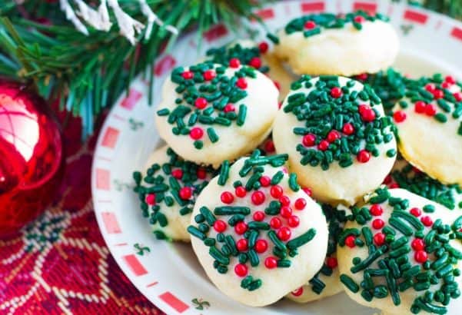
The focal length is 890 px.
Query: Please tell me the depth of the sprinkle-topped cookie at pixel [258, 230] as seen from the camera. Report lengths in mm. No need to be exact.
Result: 256
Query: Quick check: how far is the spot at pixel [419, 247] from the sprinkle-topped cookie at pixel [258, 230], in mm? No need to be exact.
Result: 46
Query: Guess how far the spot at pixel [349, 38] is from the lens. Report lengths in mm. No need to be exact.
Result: 293
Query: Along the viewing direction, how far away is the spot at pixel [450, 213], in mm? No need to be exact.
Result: 263
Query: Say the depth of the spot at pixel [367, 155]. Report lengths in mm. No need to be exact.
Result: 263
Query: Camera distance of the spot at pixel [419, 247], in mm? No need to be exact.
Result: 251
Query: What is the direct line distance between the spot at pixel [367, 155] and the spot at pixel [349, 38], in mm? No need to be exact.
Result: 49
